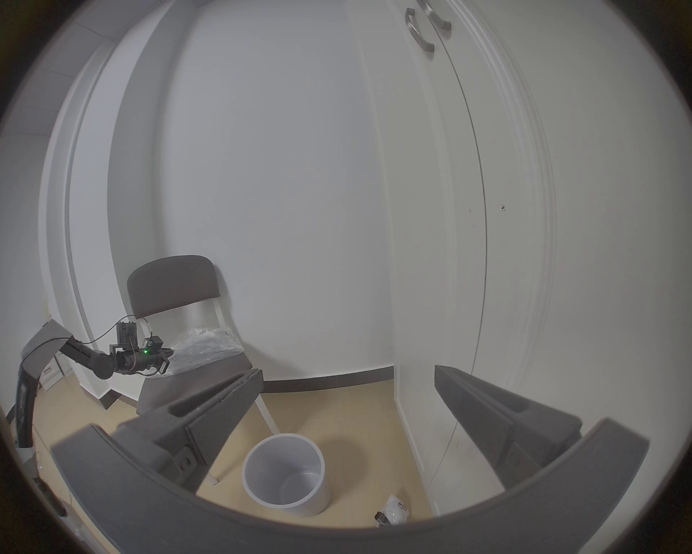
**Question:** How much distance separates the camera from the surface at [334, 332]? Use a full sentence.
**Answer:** The surface at [334, 332] has a depth from the camera of 83.7 centimeters.

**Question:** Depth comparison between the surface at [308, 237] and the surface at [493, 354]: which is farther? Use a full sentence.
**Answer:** Measured from the camera, the farther of the surface at [308, 237] and the surface at [493, 354] is the surface at [308, 237].

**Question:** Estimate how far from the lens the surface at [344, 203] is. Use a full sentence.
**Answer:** Measured from the camera, the surface at [344, 203] is 70.9 centimeters away.

